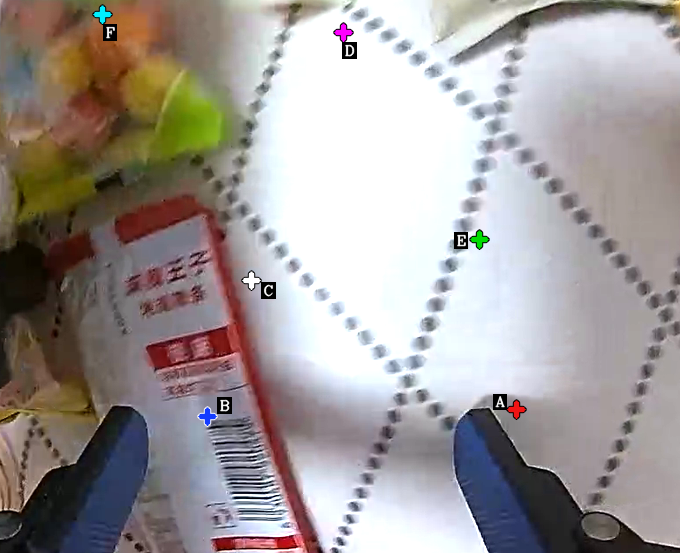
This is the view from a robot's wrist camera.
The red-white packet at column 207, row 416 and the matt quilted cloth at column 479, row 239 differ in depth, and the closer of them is the matt quilted cloth.
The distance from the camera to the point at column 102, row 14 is 12 cm.
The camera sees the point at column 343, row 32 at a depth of 12 cm.
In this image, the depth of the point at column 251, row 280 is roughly 13 cm.
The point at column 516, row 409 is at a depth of 12 cm.
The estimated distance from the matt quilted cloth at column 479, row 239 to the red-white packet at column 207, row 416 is 8 cm.
